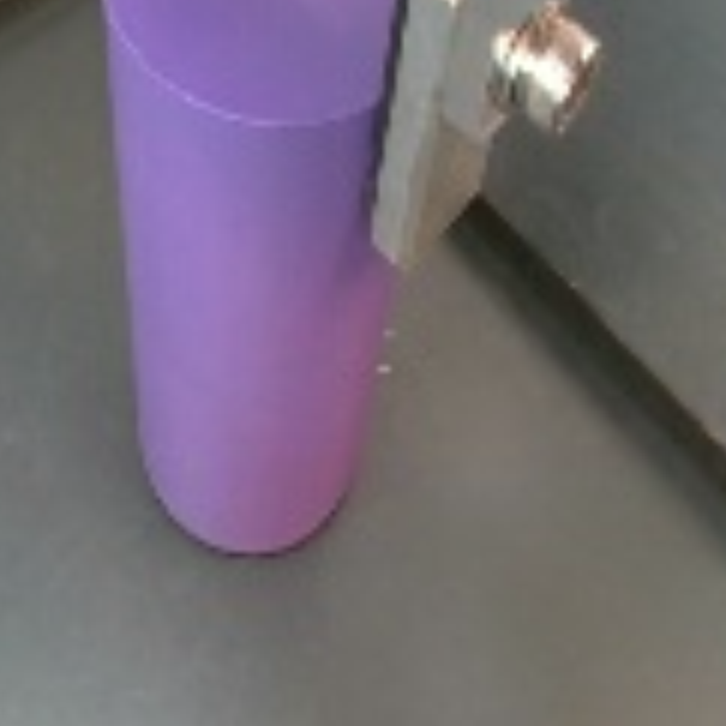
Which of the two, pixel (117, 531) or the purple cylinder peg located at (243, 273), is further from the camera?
pixel (117, 531)
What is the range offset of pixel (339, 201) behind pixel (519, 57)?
0.02 m
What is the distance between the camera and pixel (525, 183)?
0.24 m
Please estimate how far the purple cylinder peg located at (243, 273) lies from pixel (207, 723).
0.08 m
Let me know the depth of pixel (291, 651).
0.20 m
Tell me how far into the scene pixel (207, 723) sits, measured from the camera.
0.19 m
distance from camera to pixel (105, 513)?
0.20 m
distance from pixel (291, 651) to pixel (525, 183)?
0.10 m
